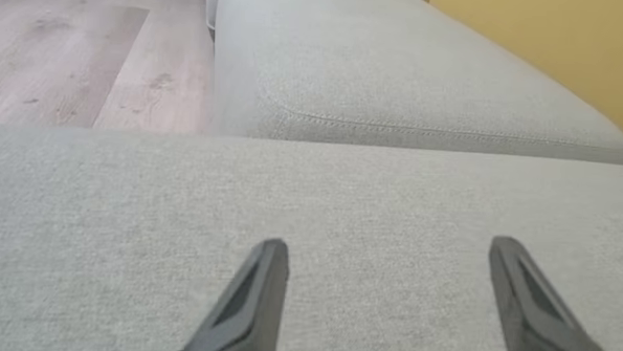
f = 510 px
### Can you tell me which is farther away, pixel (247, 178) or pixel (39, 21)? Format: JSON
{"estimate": "pixel (39, 21)"}

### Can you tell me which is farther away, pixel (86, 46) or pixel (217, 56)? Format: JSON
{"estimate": "pixel (86, 46)"}

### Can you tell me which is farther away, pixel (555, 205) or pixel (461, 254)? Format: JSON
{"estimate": "pixel (555, 205)"}

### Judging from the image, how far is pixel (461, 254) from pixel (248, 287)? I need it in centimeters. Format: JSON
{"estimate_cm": 19.4}

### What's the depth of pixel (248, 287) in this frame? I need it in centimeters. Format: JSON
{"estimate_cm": 9.3}

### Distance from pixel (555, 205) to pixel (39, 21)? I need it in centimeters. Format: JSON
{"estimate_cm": 188.4}

